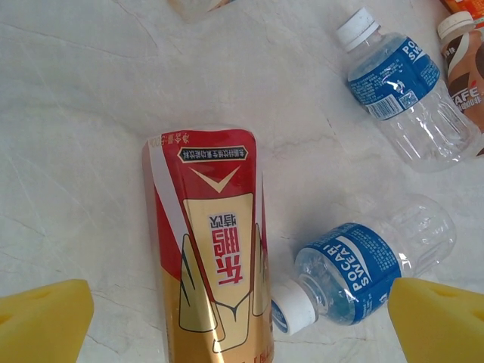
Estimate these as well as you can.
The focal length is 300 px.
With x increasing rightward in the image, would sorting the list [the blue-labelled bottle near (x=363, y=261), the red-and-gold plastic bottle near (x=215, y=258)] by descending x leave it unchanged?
yes
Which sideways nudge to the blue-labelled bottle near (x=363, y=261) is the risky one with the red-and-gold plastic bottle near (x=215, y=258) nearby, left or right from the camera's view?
left
